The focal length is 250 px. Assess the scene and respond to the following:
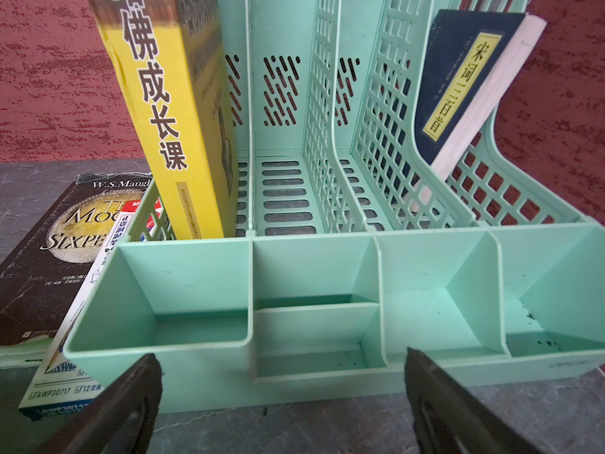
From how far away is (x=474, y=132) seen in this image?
24.3cm

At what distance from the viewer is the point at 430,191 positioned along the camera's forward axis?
0.787 ft

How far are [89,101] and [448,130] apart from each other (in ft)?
1.55

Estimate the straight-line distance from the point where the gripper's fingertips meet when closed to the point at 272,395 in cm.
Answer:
8.4

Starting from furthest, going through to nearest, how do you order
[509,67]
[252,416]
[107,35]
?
[509,67]
[252,416]
[107,35]

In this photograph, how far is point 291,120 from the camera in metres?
0.36

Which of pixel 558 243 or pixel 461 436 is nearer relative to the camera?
pixel 461 436

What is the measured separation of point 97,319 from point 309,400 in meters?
0.14

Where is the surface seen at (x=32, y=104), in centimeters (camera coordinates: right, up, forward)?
(-39.8, 16.8, 33.5)

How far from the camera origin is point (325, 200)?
0.27 metres

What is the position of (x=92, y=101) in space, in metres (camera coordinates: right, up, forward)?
(-0.315, 0.174, 0.349)

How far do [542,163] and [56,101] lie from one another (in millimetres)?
629

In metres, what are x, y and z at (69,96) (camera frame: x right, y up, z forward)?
(-0.343, 0.179, 0.339)

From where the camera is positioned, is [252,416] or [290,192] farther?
[290,192]

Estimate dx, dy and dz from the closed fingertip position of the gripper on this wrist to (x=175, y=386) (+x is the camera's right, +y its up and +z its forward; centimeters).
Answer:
(-6.3, -3.4, 4.2)

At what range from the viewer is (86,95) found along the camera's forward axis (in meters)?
0.34

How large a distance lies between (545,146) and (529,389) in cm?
23.0

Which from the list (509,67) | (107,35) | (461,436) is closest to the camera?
(461,436)

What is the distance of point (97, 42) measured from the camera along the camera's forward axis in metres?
0.31

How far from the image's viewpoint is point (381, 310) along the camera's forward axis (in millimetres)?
164

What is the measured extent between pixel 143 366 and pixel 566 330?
28.6cm

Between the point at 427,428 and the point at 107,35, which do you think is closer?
the point at 427,428

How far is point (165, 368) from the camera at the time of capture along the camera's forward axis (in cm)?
12.3

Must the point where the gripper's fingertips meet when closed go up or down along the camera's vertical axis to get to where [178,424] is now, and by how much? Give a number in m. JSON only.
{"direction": "down", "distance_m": 0.072}

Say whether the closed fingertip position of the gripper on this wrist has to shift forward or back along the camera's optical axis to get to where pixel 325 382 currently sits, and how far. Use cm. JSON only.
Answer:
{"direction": "forward", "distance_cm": 6.1}

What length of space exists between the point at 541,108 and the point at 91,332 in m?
0.44

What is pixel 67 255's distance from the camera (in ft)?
0.76
